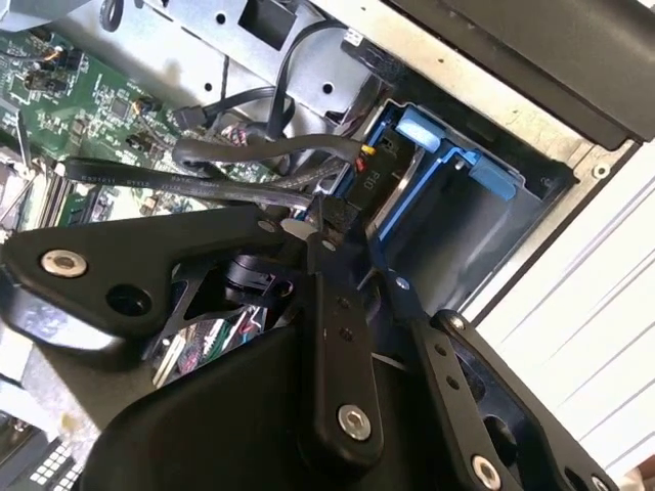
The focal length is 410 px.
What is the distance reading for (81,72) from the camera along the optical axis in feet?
0.961

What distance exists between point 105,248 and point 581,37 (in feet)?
0.438

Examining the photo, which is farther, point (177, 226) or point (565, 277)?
point (565, 277)

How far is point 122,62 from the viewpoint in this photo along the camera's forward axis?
0.296 metres

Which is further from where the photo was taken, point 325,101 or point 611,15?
point 325,101

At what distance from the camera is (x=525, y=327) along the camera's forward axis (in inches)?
13.04

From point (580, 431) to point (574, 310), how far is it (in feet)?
0.406

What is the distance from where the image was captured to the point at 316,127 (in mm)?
289

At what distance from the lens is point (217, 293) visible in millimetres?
102

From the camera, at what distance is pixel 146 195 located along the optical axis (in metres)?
0.317

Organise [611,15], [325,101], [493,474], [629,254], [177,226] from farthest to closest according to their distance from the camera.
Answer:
[629,254], [325,101], [611,15], [177,226], [493,474]

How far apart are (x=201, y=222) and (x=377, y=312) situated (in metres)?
0.053

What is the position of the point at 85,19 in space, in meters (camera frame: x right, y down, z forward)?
(-0.174, -0.163, 0.290)

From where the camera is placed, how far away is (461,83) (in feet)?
0.403

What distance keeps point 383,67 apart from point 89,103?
9.91 inches

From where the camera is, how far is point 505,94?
0.122 meters

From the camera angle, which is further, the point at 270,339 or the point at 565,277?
the point at 565,277

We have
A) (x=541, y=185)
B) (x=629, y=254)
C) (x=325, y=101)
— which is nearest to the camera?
(x=541, y=185)

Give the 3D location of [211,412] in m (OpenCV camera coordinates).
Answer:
(-0.018, 0.026, 0.062)

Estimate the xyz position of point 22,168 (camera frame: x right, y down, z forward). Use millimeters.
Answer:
(-243, -61, 320)

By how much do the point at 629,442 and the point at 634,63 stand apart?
37.8 cm

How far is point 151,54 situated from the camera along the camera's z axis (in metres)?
0.292

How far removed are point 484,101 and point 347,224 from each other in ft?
0.191
